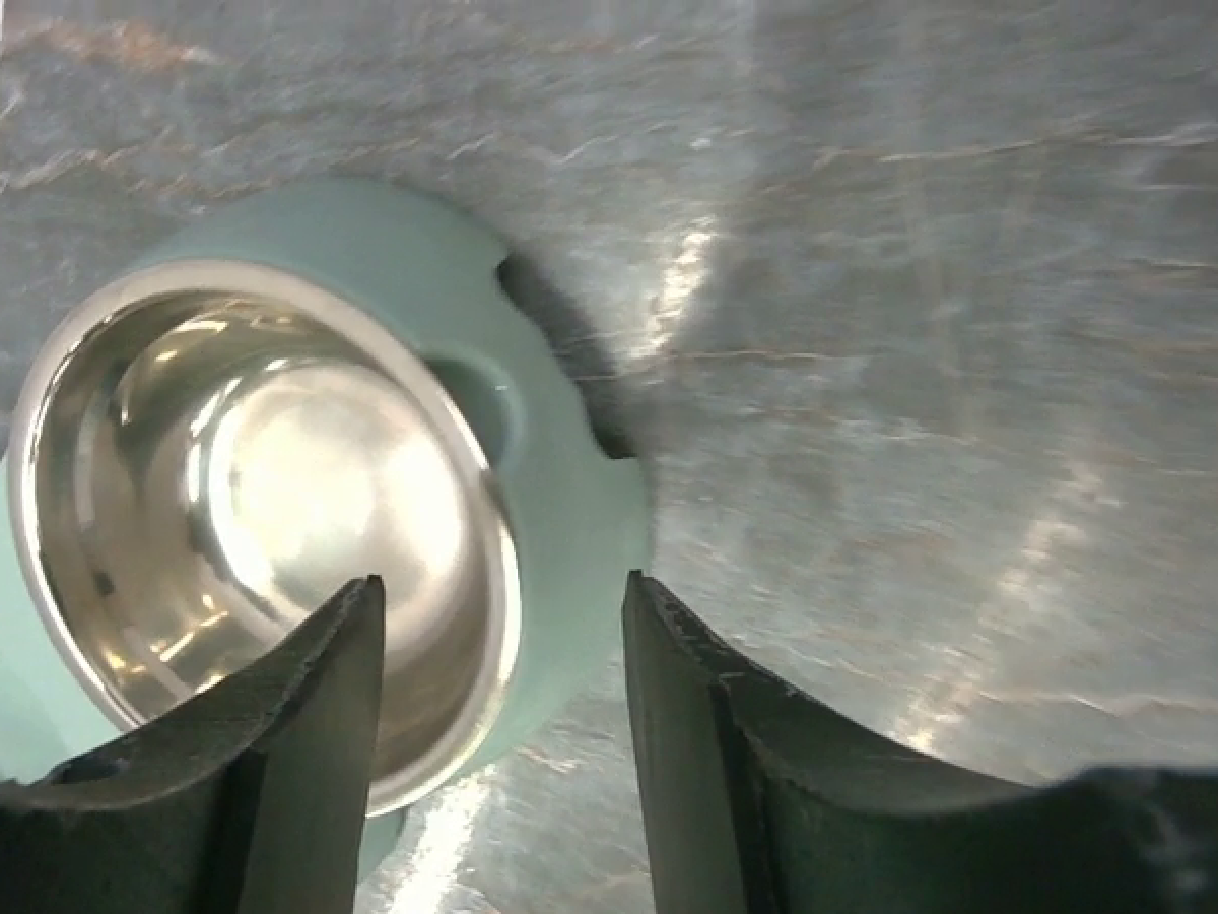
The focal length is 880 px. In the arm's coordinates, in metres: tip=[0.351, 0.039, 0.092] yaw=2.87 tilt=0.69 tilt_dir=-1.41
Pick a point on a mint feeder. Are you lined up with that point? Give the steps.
Mint feeder: pixel (563, 468)
Spot straight below the gripper: (557, 541)
Offset right in the image ≈ -0.002 m
Offset up in the image ≈ 0.013 m
Image right, in the arm's axes = (cos(yaw), sin(yaw)) = (cos(2.87), sin(2.87)) = (-0.963, 0.268)
Image up, in the arm's axes = (-sin(yaw), cos(yaw)) = (-0.268, -0.963)
Move = offset right × image right + offset up × image up = -0.002 × (-0.963, 0.268) + 0.013 × (-0.268, -0.963) = (-0.002, -0.013) m
Goal = tip + move = (0.351, 0.039) + (-0.002, -0.013) = (0.349, 0.026) m
Length of the move = √((-0.002)² + (-0.013)²) = 0.013 m
Lined up (within 0.02 m)? 0.013 < 0.02, so yes
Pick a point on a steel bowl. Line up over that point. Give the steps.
Steel bowl: pixel (252, 490)
Spot straight below the gripper: (557, 541)
Offset right in the image ≈ -0.096 m
Offset up in the image ≈ -0.006 m, after correcting for the viewing angle (in raw pixels, the point is above the landing spot)
Image right, in the arm's axes = (cos(yaw), sin(yaw)) = (cos(2.87), sin(2.87)) = (-0.963, 0.268)
Image up, in the arm's axes = (-sin(yaw), cos(yaw)) = (-0.268, -0.963)
Move = offset right × image right + offset up × image up = -0.096 × (-0.963, 0.268) + (-0.006) × (-0.268, -0.963) = (0.094, -0.020) m
Goal = tip + move = (0.351, 0.039) + (0.094, -0.020) = (0.445, 0.019) m
Length of the move = √(0.094² + (-0.020)²) = 0.096 m
Lined up before the move (within 0.02 m)? 0.096 ≥ 0.02, so no
